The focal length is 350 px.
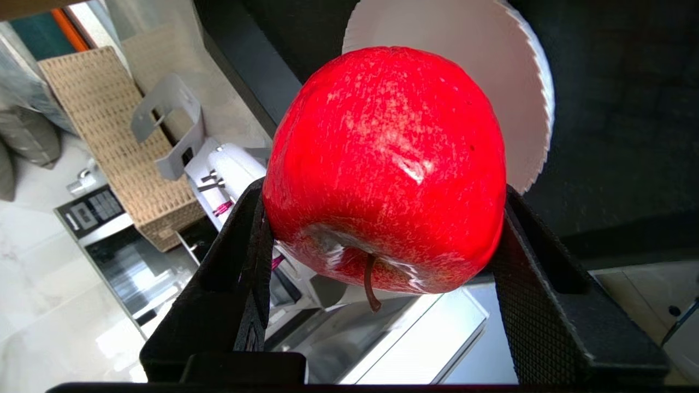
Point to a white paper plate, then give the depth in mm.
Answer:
(491, 82), 131 mm

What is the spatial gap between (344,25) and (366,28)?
1.27 inches

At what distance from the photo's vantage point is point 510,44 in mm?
119

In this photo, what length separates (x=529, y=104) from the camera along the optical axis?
0.123 meters

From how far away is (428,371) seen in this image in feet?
0.931

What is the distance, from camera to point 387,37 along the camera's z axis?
0.154 m

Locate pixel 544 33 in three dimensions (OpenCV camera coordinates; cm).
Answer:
(6.3, -5.4, 11.5)

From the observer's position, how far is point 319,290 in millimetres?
333

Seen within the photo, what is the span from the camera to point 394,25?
0.148 meters

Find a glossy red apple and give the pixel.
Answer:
(382, 164)

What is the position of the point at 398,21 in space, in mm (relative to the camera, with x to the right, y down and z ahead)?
(19, -73, 146)

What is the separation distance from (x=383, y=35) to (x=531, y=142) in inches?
3.04

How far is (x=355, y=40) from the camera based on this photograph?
164mm

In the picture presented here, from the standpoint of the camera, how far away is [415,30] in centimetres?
14.4
